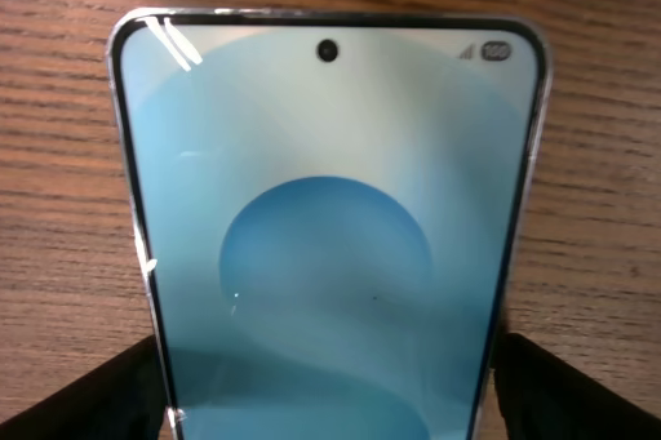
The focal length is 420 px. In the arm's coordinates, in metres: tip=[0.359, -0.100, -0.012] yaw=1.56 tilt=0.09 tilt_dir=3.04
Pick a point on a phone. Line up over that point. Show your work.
Phone: pixel (331, 129)
Going straight down, the gripper lands at: (332, 356)
Offset right in the picture: about -0.001 m
Offset up in the picture: about 0.052 m
Picture right, in the arm's axes = (cos(yaw), sin(yaw)) = (cos(1.56), sin(1.56)) = (0.011, 1.000)
Picture up, in the arm's axes = (-sin(yaw), cos(yaw)) = (-1.000, 0.011)
Move = offset right * picture right + offset up * picture up = -0.001 * (0.011, 1.000) + 0.052 * (-1.000, 0.011) = (-0.052, 0.000) m
New position = tip + move = (0.359, -0.100) + (-0.052, 0.000) = (0.307, -0.100) m
Length of the move = sqrt((-0.052)^2 + 0.000^2) = 0.052 m
Lined up before moving (within 0.02 m)? 0.052 >= 0.02, so no
